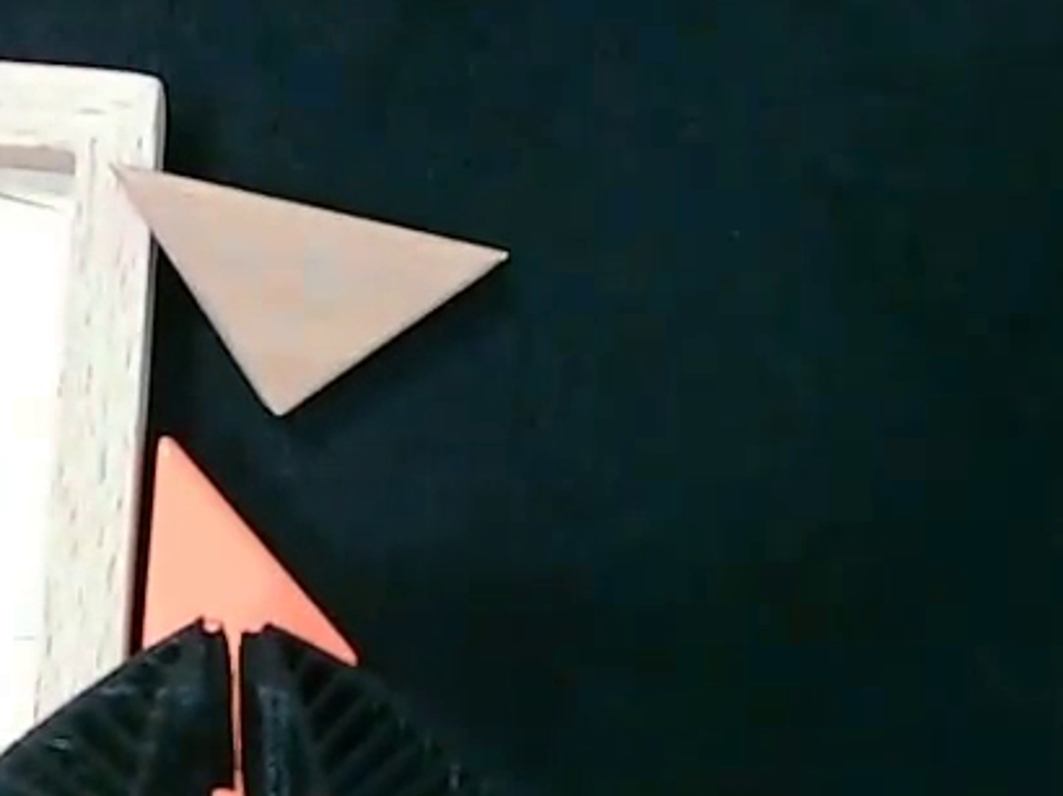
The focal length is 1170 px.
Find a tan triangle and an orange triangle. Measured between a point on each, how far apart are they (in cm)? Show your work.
Tan triangle: pixel (294, 273), depth: about 14.8 cm
Orange triangle: pixel (221, 563), depth: about 14.8 cm
Gap across the image: about 3.8 cm
Depth gap = 14.8 - 14.8 = 0.0 cm
Straight-line distance = sqrt(gap across the image^2 + depth gap^2) = sqrt(3.8^2 + 0.0^2) = 3.8 cm
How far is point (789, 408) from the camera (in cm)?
15.3
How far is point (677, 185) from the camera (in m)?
0.154
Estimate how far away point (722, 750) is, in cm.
15.1
